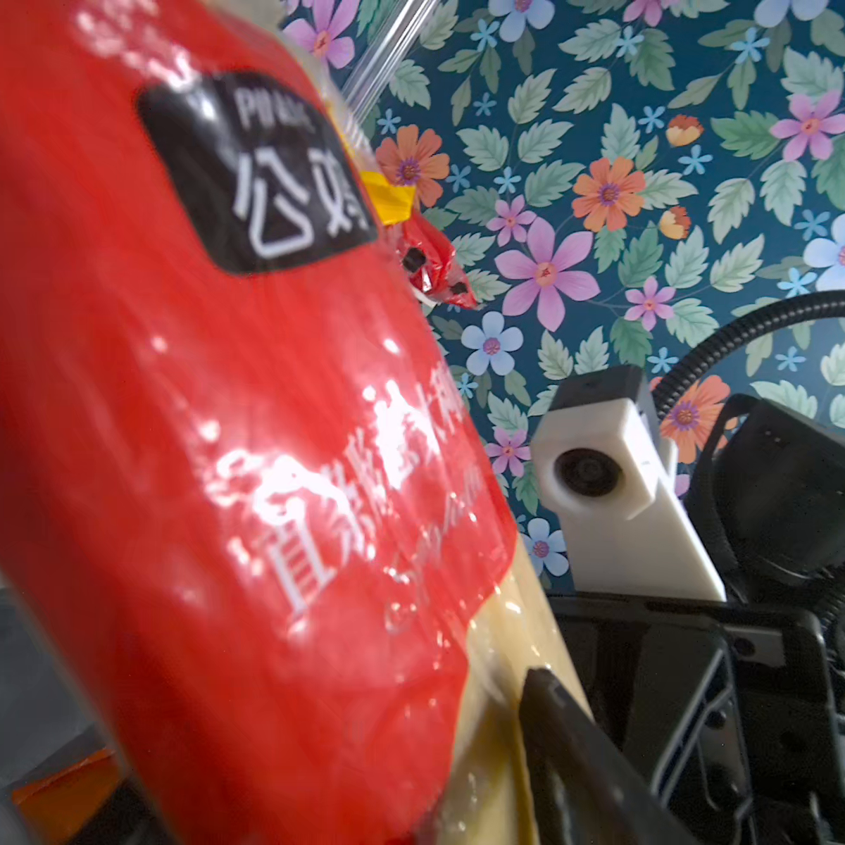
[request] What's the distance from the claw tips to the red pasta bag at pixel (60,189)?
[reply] 93 mm.
